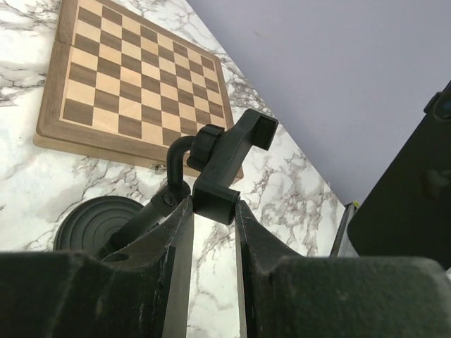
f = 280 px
Is the chessboard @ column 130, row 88 on the left or right of the gripper as seen in the photo?
left

What forward distance along the gripper's pointing direction separates the fingertips from the chessboard?
approximately 25.7 centimeters

